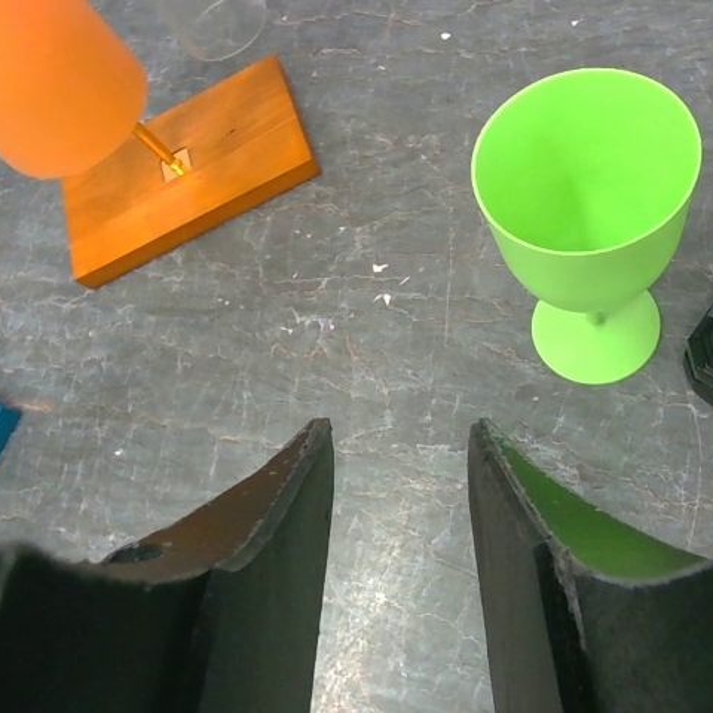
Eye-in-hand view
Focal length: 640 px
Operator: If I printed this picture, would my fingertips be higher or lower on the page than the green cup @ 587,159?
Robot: The fingertips are lower in the picture.
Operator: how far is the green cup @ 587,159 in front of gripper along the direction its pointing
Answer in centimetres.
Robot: 17.4 cm ahead.
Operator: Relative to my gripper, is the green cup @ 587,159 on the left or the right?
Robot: Easy: right.
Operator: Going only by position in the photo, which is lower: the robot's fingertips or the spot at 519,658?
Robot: The spot at 519,658 is lower in the photo.
